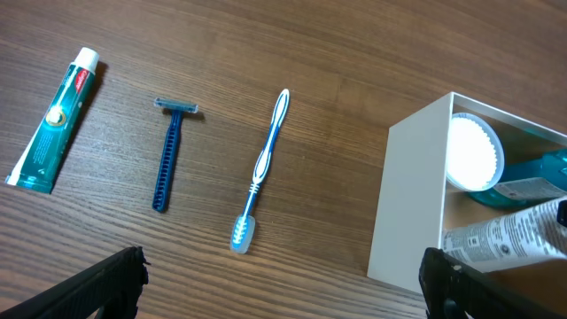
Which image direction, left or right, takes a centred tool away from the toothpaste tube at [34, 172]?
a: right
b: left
a
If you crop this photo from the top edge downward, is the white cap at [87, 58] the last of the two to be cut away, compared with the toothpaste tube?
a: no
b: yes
a
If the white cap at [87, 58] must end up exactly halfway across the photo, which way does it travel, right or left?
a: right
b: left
a
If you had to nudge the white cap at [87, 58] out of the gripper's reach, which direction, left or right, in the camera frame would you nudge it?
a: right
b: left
b
